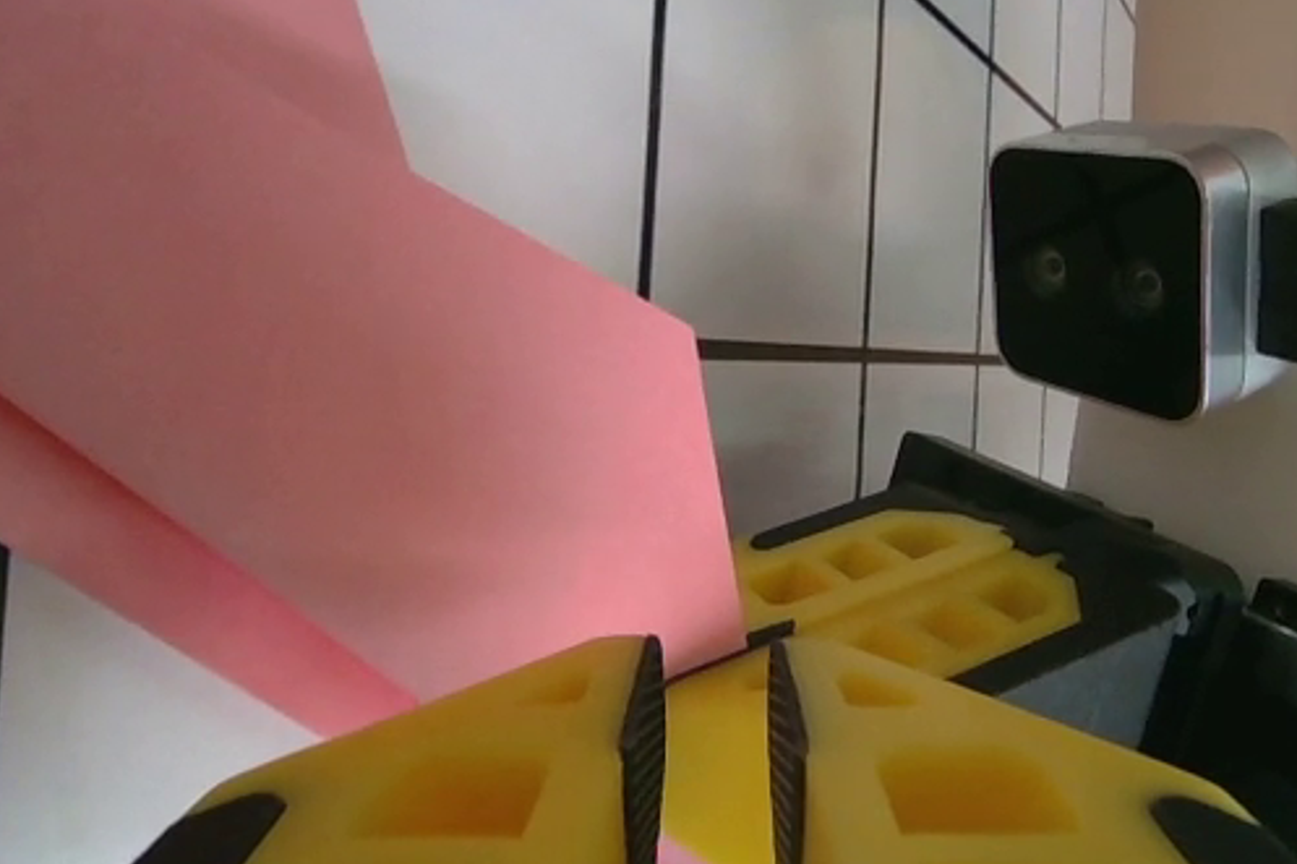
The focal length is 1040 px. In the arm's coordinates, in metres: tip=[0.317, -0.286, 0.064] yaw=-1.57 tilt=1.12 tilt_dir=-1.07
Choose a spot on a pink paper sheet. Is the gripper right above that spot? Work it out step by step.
Pink paper sheet: at (413, 418)
Going straight down, the gripper lands at: (438, 625)
Error right in the image ≈ -0.005 m
Error up in the image ≈ 0.023 m
Image right, in the arm's axes = (cos(yaw), sin(yaw)) = (cos(-1.57), sin(-1.57)) = (0.001, -1.000)
Image up, in the arm's axes = (-sin(yaw), cos(yaw)) = (1.000, 0.001)
Move = error right * image right + error up * image up = -0.005 * (0.001, -1.000) + 0.023 * (1.000, 0.001) = (0.023, 0.005) m
New position = tip + move = (0.317, -0.286) + (0.023, 0.005) = (0.340, -0.281) m
Length of the move = sqrt(0.023^2 + 0.005^2) = 0.024 m
Lined up (within 0.02 m)? 0.024 >= 0.02, so no
